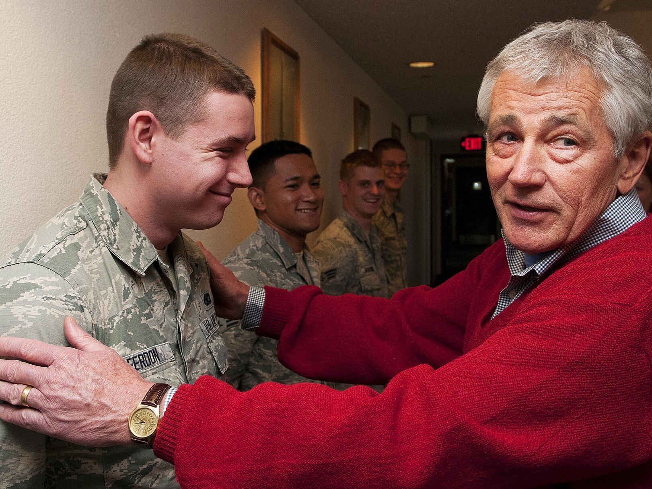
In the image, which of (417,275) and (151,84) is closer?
(151,84)

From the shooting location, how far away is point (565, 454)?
1003 millimetres

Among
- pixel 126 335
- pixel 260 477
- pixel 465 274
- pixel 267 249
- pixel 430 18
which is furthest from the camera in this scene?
pixel 430 18

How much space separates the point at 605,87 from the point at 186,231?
1.91 meters

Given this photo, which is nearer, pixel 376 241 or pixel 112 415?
pixel 112 415

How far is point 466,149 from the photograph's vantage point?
7407 millimetres

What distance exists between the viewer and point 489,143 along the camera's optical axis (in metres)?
1.39

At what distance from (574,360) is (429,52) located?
5105 millimetres

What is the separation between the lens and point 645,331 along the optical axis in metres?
1.02

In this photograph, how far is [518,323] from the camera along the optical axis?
1.11 m

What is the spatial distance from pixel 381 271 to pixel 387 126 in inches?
143

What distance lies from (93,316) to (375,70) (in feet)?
18.3

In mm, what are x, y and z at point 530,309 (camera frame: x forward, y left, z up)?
(1132, -391, -125)

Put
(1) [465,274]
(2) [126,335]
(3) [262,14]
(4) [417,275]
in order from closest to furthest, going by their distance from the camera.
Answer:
(2) [126,335] < (1) [465,274] < (3) [262,14] < (4) [417,275]

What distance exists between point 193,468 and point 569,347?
0.67 m

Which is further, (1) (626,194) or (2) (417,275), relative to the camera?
(2) (417,275)

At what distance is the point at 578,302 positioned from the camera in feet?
3.48

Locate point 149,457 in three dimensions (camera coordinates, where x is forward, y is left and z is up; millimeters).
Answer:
(1317, 391, -470)

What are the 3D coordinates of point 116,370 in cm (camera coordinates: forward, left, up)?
(108, 38, -23)

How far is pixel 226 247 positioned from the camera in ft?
10.2

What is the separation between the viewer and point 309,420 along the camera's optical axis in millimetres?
1025

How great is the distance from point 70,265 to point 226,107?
506 mm

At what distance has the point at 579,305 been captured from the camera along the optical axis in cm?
106
